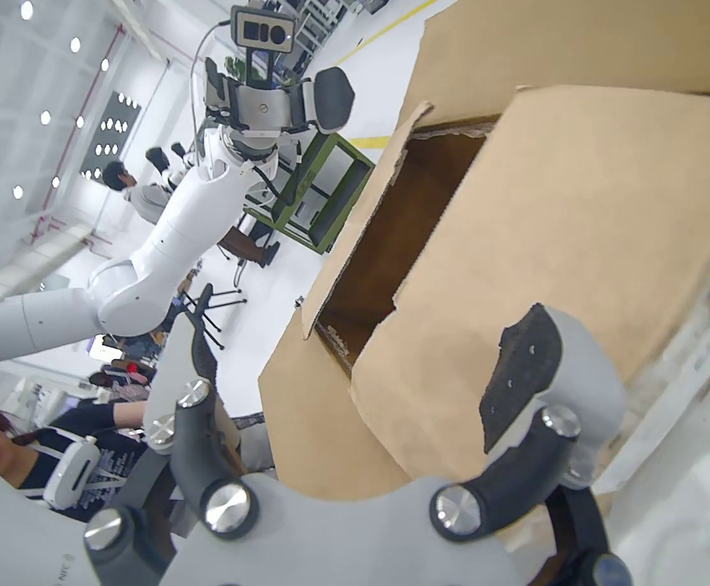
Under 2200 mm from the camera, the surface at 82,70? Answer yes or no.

no

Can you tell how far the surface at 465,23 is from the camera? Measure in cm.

25.6 cm

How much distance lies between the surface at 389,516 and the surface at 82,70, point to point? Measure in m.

7.330 m

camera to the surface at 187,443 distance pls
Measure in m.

0.069 m

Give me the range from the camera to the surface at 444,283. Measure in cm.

20.5 cm

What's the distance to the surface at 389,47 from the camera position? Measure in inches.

121.7 in

